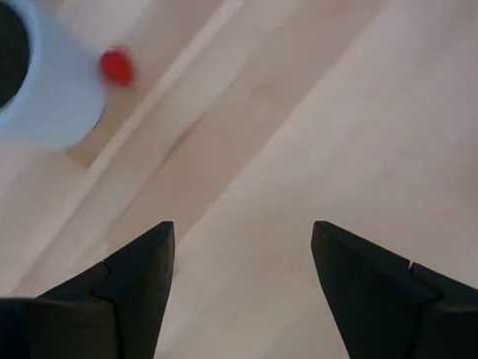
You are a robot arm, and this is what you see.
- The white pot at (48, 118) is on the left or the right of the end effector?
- Left
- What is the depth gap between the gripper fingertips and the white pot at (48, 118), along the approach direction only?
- 10.8 centimeters
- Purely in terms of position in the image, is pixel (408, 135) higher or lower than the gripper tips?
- Higher
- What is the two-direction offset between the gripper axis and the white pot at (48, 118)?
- 11.1 centimeters left; 2.4 centimeters up
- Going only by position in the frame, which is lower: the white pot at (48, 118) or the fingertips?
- The fingertips
